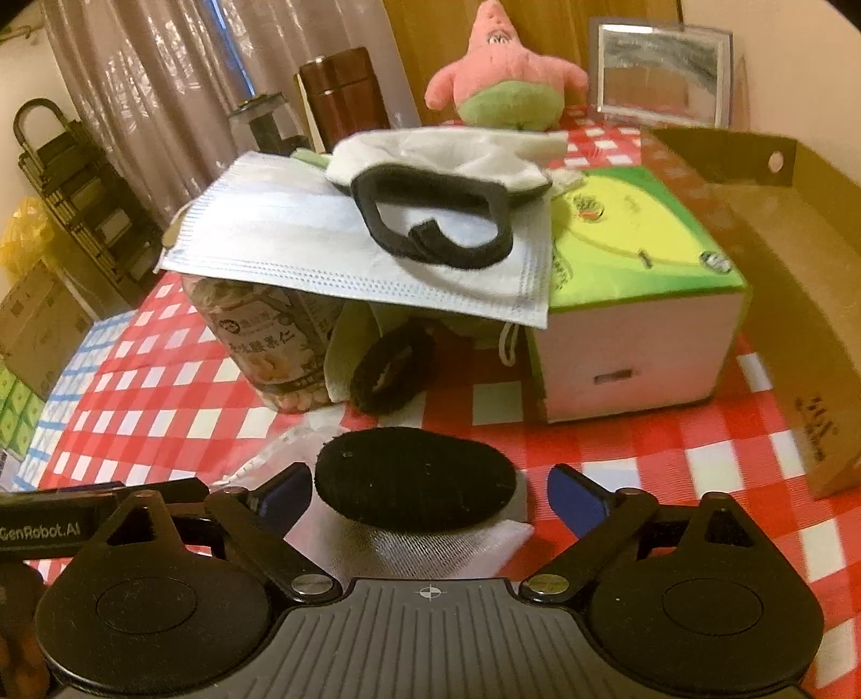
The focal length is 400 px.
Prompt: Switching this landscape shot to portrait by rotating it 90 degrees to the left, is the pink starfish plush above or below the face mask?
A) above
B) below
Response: A

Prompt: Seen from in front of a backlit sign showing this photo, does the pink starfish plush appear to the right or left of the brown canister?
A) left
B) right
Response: B

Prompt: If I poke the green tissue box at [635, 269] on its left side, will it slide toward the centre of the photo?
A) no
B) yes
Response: A

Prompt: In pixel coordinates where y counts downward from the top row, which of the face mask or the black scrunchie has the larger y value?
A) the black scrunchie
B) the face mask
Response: A

